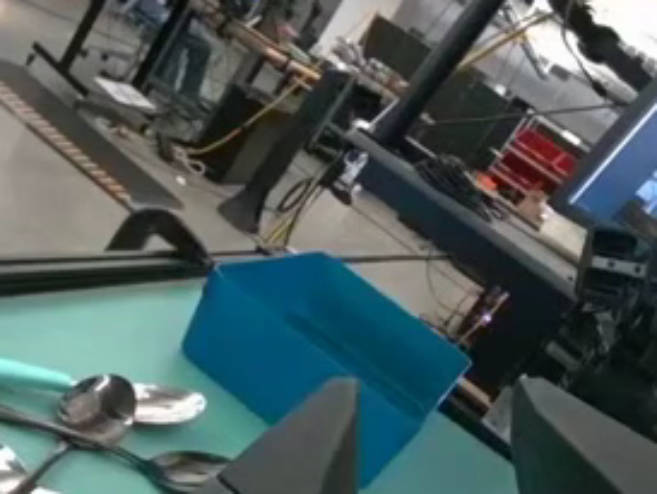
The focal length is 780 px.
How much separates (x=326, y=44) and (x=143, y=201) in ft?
5.913

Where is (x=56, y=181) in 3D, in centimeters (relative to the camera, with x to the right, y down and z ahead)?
(-108.0, -25.7, 317.4)

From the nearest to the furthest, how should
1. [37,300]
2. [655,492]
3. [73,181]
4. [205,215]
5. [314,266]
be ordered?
1. [655,492]
2. [37,300]
3. [314,266]
4. [73,181]
5. [205,215]

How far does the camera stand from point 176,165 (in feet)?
14.008

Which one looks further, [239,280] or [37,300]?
[239,280]

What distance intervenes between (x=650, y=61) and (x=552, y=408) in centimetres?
131.4

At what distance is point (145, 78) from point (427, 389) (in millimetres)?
4013

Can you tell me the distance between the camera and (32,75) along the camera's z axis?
13.856ft

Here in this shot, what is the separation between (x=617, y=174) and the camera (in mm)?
936

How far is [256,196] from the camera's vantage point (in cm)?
397.2

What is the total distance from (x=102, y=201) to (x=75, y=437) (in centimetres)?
300.0

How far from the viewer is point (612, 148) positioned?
90.6 centimetres

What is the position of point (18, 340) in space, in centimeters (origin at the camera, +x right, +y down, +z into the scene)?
(-17.9, 5.4, 45.7)

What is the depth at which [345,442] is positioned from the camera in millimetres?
84

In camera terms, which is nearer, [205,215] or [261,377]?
[261,377]

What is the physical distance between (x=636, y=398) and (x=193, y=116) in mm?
4075

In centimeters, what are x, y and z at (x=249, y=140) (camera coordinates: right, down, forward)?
(-42.6, -57.4, 430.3)

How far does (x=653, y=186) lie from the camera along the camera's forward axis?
1012mm

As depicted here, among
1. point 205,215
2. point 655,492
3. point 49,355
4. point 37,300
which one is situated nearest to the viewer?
point 655,492

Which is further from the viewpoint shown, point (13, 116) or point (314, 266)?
point (13, 116)

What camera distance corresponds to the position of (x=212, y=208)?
3949 mm

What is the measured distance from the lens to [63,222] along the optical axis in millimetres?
2872

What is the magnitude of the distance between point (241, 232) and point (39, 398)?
3.496 meters
